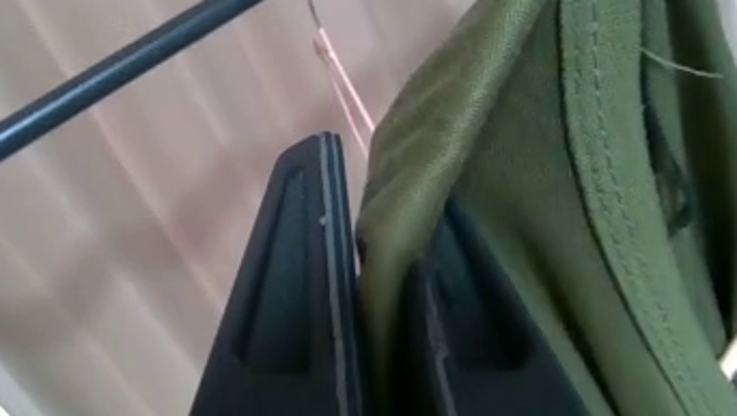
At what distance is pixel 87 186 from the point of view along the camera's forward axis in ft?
2.437

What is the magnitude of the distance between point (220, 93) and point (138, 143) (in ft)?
0.364

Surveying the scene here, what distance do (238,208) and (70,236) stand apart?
205mm

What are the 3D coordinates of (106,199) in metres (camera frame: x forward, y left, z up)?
(0.760, 0.293, 0.010)

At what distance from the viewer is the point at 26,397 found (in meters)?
0.774

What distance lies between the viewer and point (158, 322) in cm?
84.5

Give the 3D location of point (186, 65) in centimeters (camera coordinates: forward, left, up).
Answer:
(76.8, 20.5, 16.0)

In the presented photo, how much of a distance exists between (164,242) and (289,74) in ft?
0.830

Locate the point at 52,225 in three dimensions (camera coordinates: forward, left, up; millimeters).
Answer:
(734, 343, -19)

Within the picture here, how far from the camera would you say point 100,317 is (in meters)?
0.799

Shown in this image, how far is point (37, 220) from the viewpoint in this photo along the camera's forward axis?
72.3 cm

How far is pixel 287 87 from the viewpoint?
0.852 metres

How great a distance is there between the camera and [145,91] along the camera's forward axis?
75.2 centimetres

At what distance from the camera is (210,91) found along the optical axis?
0.793 m

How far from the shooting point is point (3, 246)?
0.709m

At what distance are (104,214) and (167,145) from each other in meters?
0.105
